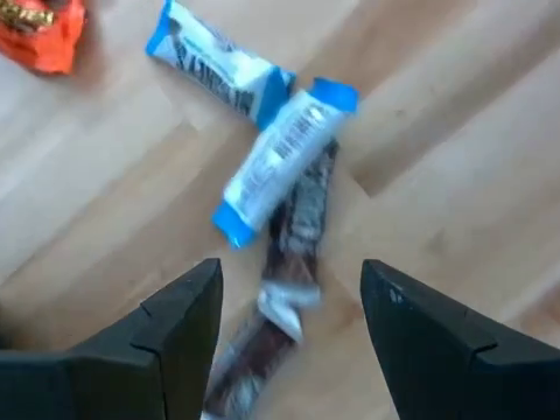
(1) What is the depth value of point (390, 55) in millimeters?
Solution: Point (390, 55) appears at a camera distance of 205 millimetres.
(2) How far is point (468, 299) from me, looking through this camera in millimeters?
Solution: The image puts point (468, 299) at a depth of 194 millimetres.
(3) At what distance from the camera does the dark brown bar at pixel (294, 239) appear in millimeters?
Solution: The dark brown bar at pixel (294, 239) has a depth from the camera of 192 millimetres.
(4) What's the range from the camera to point (502, 235) in millimeters?
Solution: From the lens, point (502, 235) is about 195 millimetres away.
(5) Tell me the distance from the viewpoint to point (85, 193). Give it in millimeters.
Solution: The estimated depth of point (85, 193) from the camera is 212 millimetres.
(6) Please determine how far apart point (468, 299) and the dark brown bar at pixel (294, 239) are. Give it in millimeters.
Solution: The Euclidean distance from point (468, 299) to the dark brown bar at pixel (294, 239) measures 92 millimetres.
